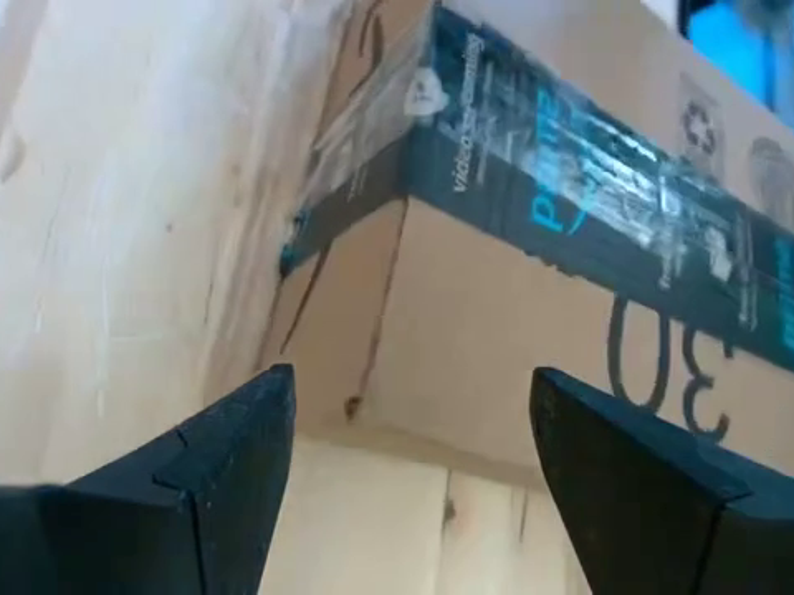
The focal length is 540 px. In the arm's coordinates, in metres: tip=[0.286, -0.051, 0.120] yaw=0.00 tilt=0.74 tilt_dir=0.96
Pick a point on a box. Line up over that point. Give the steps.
Box: pixel (574, 217)
Going straight down, the gripper lands at: (241, 412)
Error right in the image ≈ 0.088 m
Error up in the image ≈ 0.064 m
Image right, in the arm's axes = (cos(yaw), sin(yaw)) = (cos(0.00), sin(0.00)) = (1.000, 0.000)
Image up, in the arm's axes = (-sin(yaw), cos(yaw)) = (0.000, 1.000)
Move = error right · image right + error up · image up = 0.088 · (1.000, 0.000) + 0.064 · (0.000, 1.000) = (0.088, 0.064) m
New position = tip + move = (0.286, -0.051) + (0.088, 0.064) = (0.374, 0.013) m
Length of the move = √(0.088² + 0.064²) = 0.109 m
Already lined up (within 0.02 m)? 0.109 ≥ 0.02, so no
